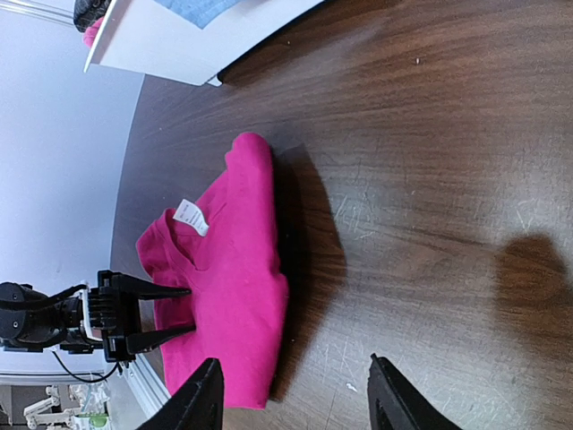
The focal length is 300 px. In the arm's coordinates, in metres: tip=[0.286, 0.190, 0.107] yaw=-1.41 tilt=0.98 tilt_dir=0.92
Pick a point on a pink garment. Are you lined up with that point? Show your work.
Pink garment: at (235, 305)
Going straight down, the gripper lands at: (413, 332)
Offset right in the image ≈ -0.130 m
Offset up in the image ≈ 0.016 m
Image right, in the arm's axes = (cos(yaw), sin(yaw)) = (cos(-1.41), sin(-1.41)) = (0.160, -0.987)
Image up, in the arm's axes = (-sin(yaw), cos(yaw)) = (0.987, 0.160)
Move = offset right × image right + offset up × image up = -0.130 × (0.160, -0.987) + 0.016 × (0.987, 0.160) = (-0.005, 0.131) m
Goal = tip + move = (0.286, 0.190) + (-0.005, 0.131) = (0.281, 0.321) m
Length of the move = √((-0.005)² + 0.131²) = 0.131 m
Lined up (within 0.02 m)? 0.131 ≥ 0.02, so no
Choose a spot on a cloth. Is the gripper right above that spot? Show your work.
Cloth: at (200, 12)
Going straight down, the gripper lands at: (413, 332)
Offset right in the image ≈ -0.076 m
Offset up in the image ≈ 0.220 m
Image right, in the arm's axes = (cos(yaw), sin(yaw)) = (cos(-1.41), sin(-1.41)) = (0.160, -0.987)
Image up, in the arm's axes = (-sin(yaw), cos(yaw)) = (0.987, 0.160)
Move = offset right × image right + offset up × image up = -0.076 × (0.160, -0.987) + 0.220 × (0.987, 0.160) = (0.205, 0.110) m
Goal = tip + move = (0.286, 0.190) + (0.205, 0.110) = (0.491, 0.300) m
Length of the move = √(0.205² + 0.110²) = 0.233 m
Lined up (within 0.02 m)? 0.233 ≥ 0.02, so no
